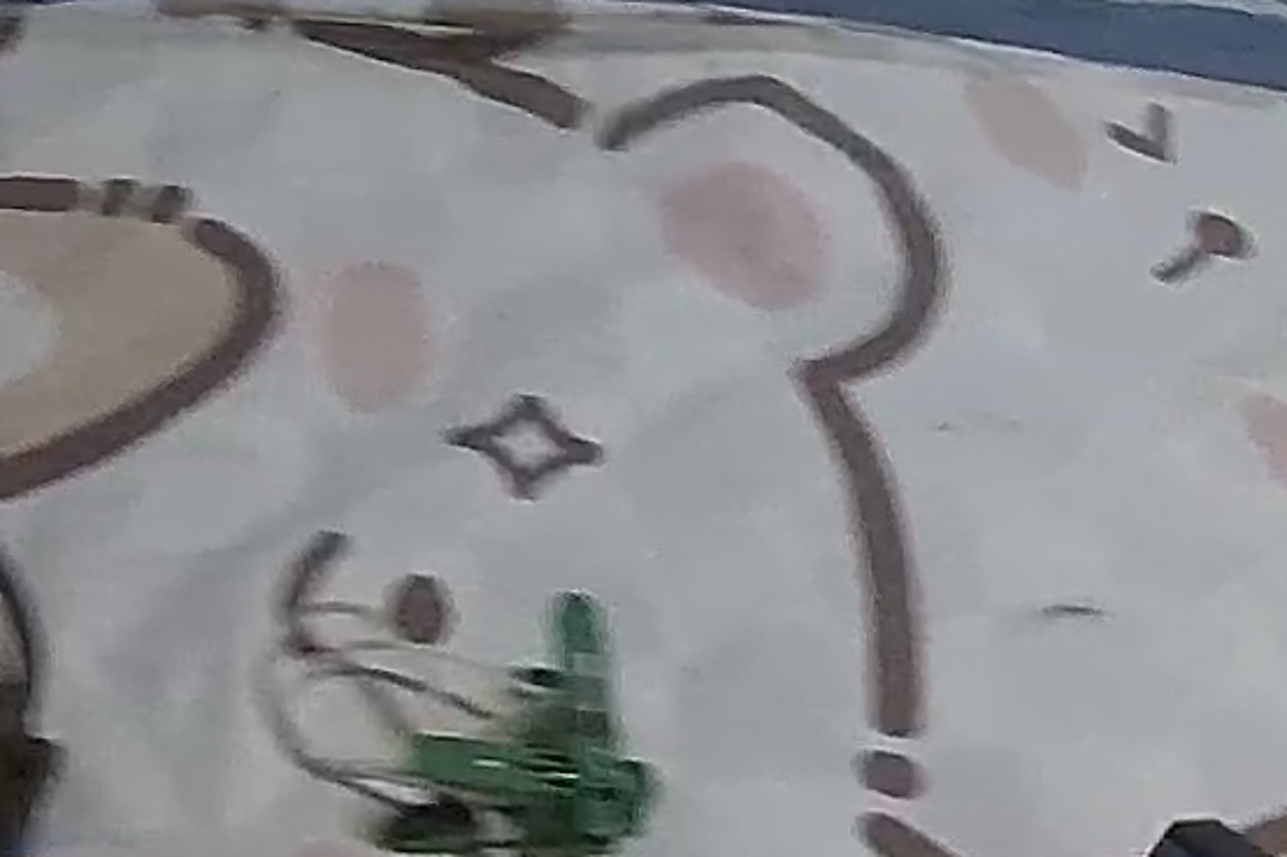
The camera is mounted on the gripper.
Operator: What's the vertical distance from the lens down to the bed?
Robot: The camera is at 11.9 in.
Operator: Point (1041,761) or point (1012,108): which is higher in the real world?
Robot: It's point (1012,108).
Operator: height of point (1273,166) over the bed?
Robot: It's 0.7 in up.
